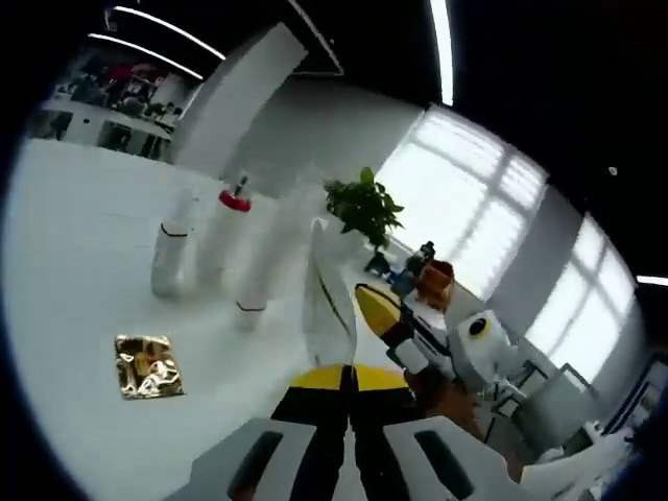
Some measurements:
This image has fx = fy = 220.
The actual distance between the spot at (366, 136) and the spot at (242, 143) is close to 2.14 meters.
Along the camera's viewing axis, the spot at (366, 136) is 2.40 meters out.
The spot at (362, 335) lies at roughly 0.40 meters from the camera.
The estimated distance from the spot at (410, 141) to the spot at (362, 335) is 2.51 meters.
